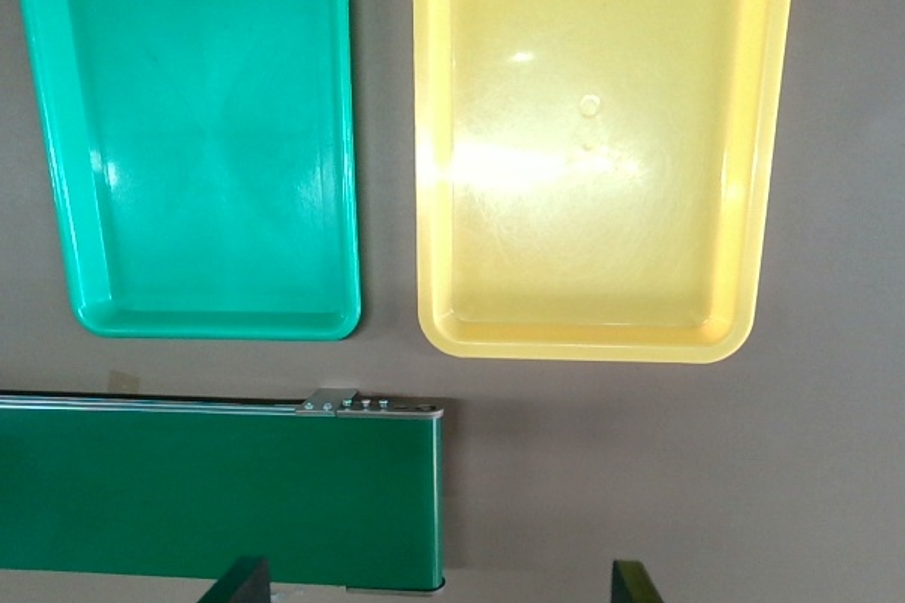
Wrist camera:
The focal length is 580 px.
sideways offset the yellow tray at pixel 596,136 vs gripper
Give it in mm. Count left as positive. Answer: -100
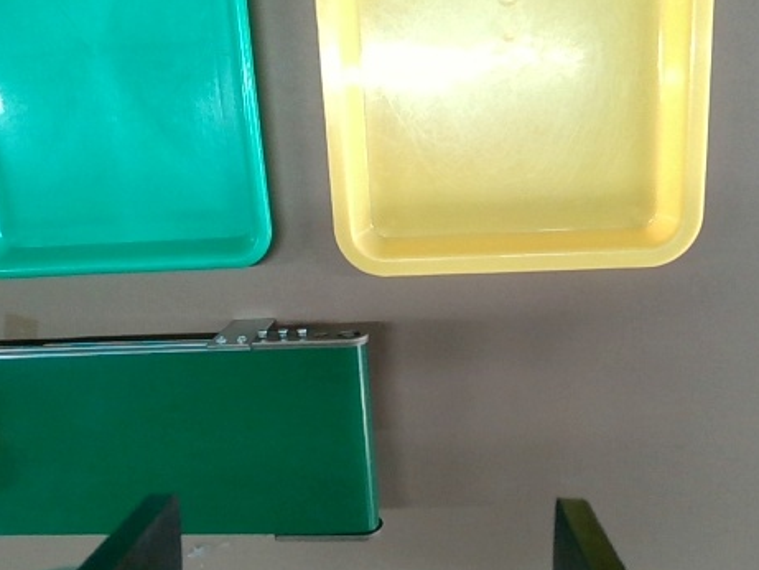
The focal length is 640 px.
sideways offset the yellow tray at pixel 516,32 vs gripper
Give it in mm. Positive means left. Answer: -85
